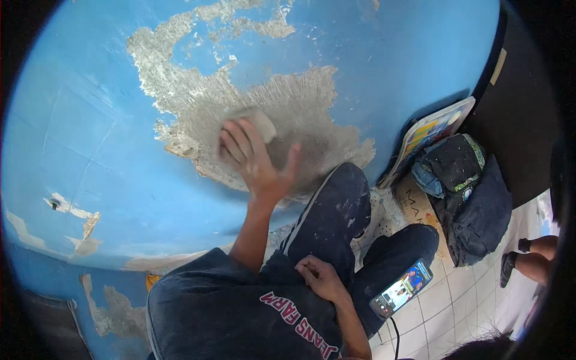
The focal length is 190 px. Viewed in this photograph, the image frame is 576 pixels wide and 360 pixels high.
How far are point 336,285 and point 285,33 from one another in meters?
0.44

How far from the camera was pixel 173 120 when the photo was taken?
203 mm

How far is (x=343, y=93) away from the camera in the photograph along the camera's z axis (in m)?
0.27

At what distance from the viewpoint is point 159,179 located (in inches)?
11.16

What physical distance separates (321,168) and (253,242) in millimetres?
261

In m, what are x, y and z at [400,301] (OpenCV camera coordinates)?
(0.270, 0.278, 0.292)

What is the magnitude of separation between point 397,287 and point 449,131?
57.0cm

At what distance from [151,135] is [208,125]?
0.09 m

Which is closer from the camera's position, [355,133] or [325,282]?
[325,282]

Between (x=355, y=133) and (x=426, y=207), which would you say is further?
(x=426, y=207)

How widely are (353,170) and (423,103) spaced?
26.6 cm

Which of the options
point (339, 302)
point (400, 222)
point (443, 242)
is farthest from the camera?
point (400, 222)

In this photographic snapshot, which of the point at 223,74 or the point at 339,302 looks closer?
the point at 223,74

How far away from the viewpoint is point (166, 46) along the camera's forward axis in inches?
4.56

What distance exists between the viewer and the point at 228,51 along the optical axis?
0.15m

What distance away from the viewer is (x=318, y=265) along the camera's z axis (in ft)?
1.24

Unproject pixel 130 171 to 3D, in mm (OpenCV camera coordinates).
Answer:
(-257, -15, 230)

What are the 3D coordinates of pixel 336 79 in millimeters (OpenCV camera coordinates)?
(77, -149, 233)

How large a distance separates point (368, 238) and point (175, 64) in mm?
971

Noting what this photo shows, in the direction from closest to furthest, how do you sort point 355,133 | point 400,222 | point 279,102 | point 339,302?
point 279,102 < point 339,302 < point 355,133 < point 400,222

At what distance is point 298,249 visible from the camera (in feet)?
1.42

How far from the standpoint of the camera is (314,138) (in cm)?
34.7

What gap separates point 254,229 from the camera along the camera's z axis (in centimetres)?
35.9
